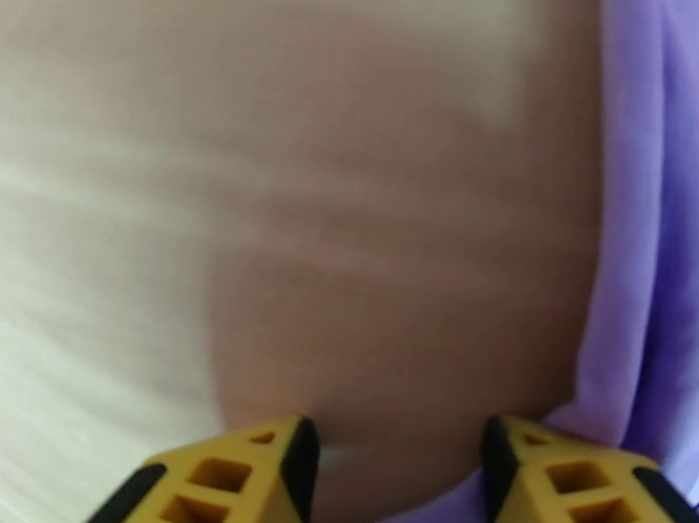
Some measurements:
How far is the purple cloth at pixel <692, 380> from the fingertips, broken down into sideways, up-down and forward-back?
That's 64 millimeters to the right, 18 millimeters up and 8 millimeters back.
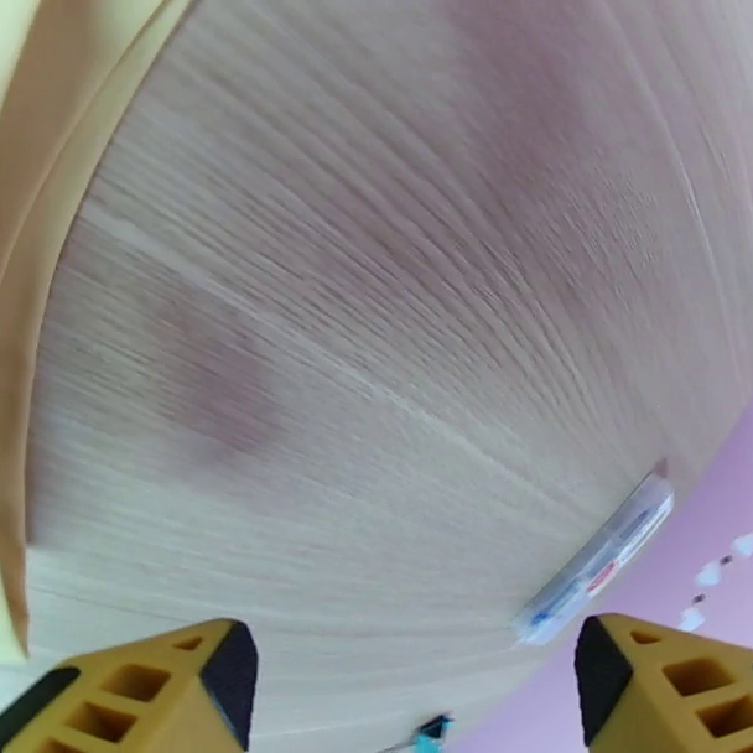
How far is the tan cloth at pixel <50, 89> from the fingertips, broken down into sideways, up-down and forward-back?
That's 61 millimeters to the left, 102 millimeters up and 15 millimeters forward.
